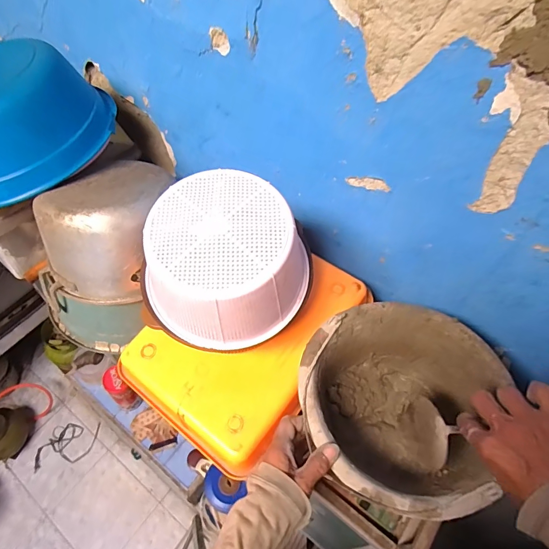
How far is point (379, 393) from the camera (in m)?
0.44
